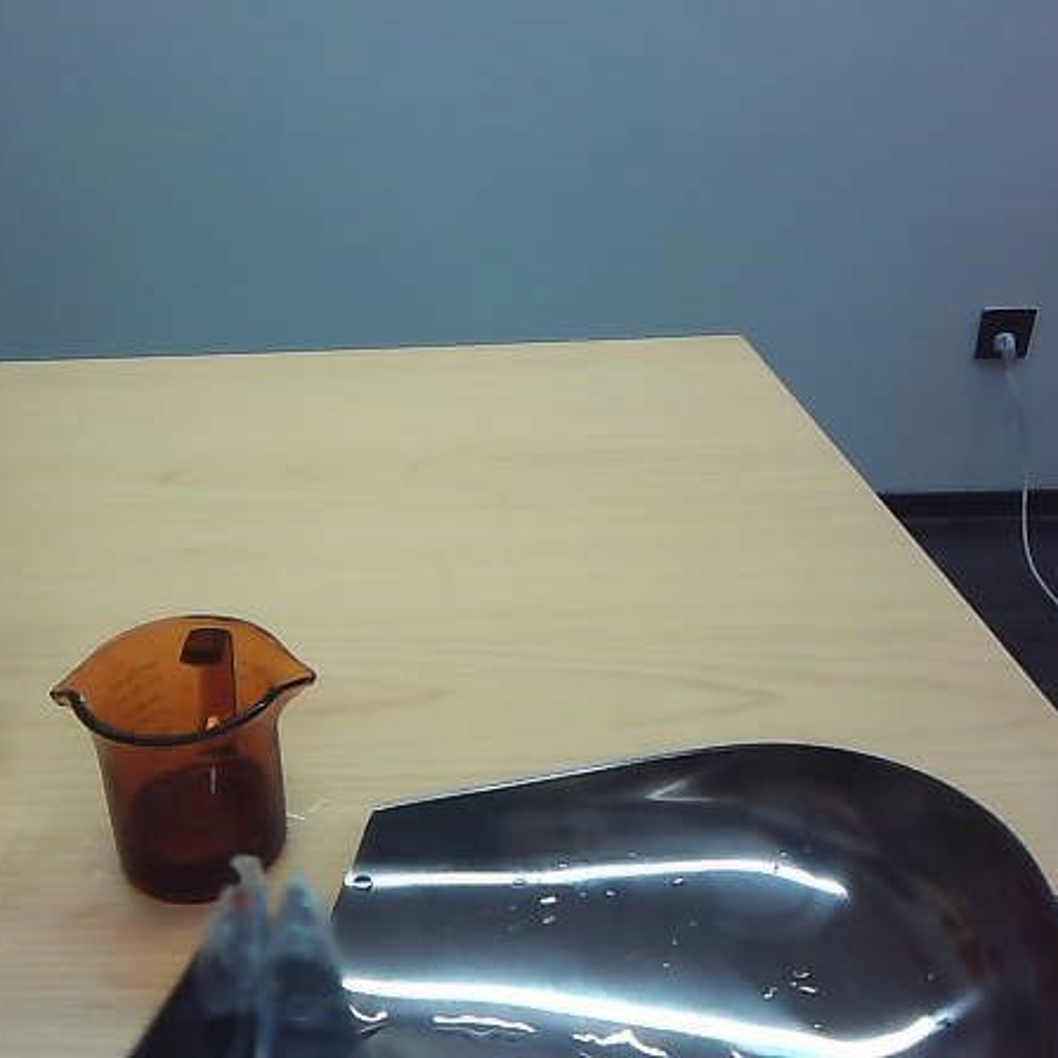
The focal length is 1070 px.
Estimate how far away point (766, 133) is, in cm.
169.5
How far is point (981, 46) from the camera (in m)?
1.648
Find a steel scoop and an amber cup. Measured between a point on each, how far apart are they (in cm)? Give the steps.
Steel scoop: at (716, 903), depth ≈ 28.3 cm
Amber cup: at (190, 752), depth ≈ 27.8 cm
Difference across the image ≈ 14.3 cm
Depth difference = 28.3 - 27.8 = 0.5 cm
Straight-line distance = √(difference across the image² + depth difference²) = √(14.3² + 0.5²) = 14.3 cm
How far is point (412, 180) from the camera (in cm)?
168.7
